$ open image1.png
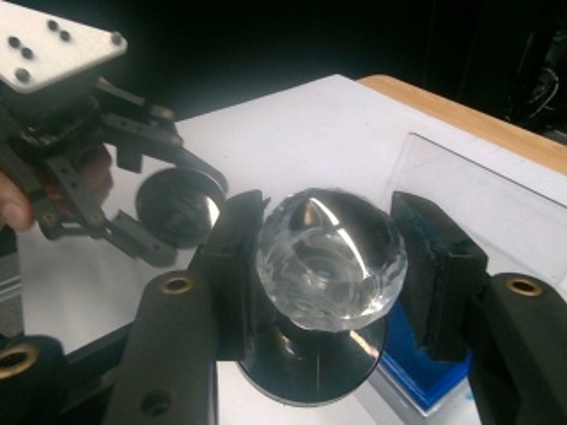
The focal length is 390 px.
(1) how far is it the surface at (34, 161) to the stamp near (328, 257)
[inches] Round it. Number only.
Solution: 8
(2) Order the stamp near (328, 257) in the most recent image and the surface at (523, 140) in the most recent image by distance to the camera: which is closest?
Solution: stamp near (328, 257) in the most recent image
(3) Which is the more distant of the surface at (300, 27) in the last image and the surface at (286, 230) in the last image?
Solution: surface at (300, 27) in the last image
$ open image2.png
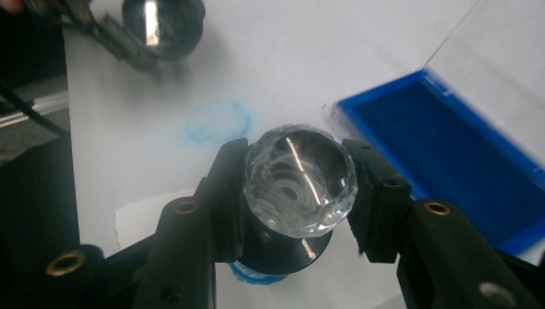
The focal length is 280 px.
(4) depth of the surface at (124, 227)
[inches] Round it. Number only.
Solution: 7
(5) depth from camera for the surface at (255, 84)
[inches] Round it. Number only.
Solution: 9
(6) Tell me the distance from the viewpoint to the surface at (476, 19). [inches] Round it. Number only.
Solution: 11
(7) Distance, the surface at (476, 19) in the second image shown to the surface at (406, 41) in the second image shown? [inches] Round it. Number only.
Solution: 4
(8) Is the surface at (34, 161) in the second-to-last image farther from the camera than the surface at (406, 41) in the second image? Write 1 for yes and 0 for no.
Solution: 0
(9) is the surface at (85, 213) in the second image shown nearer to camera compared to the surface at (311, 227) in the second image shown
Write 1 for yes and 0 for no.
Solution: 0
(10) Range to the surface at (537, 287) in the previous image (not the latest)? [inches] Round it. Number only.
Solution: 3
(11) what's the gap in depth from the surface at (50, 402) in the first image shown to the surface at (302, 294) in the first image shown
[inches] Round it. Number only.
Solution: 1
